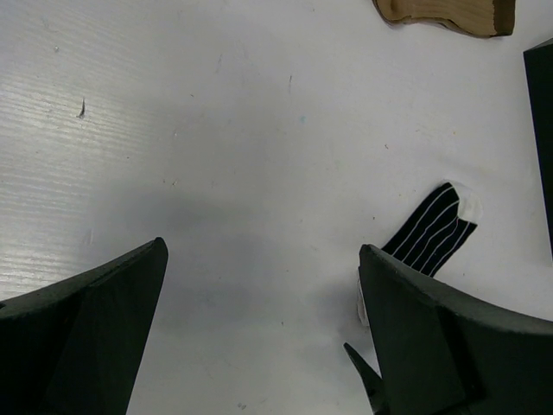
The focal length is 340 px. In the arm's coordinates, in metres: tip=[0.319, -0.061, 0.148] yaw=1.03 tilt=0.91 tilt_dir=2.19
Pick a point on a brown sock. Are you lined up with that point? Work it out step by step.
Brown sock: pixel (479, 17)
Spot straight below the gripper: (190, 220)
Offset right in the image ≈ 0.318 m
Offset up in the image ≈ 0.222 m
Image right, in the arm's axes = (cos(yaw), sin(yaw)) = (cos(1.03), sin(1.03)) = (0.515, 0.857)
Image up, in the arm's axes = (-sin(yaw), cos(yaw)) = (-0.857, 0.515)
Move = offset right × image right + offset up × image up = 0.318 × (0.515, 0.857) + 0.222 × (-0.857, 0.515) = (-0.026, 0.387) m
Target = tip + move = (0.319, -0.061) + (-0.026, 0.387) = (0.293, 0.326) m
Length of the move = √((-0.026)² + 0.387²) = 0.388 m
Lined up (within 0.02 m)? 0.388 ≥ 0.02, so no
